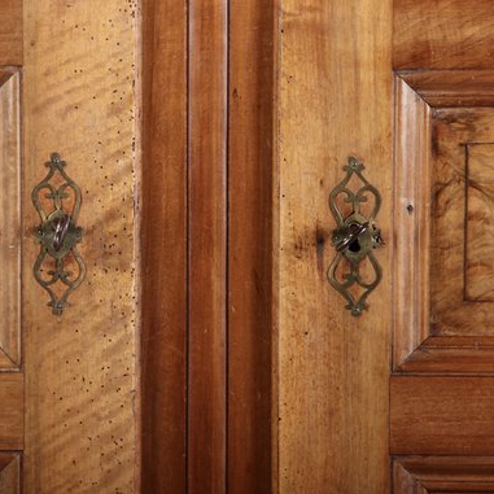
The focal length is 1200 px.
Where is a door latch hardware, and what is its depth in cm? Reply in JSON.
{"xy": [58, 235], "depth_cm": 103.3}
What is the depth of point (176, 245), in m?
1.05
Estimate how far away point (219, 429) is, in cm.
106.4
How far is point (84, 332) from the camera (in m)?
1.05
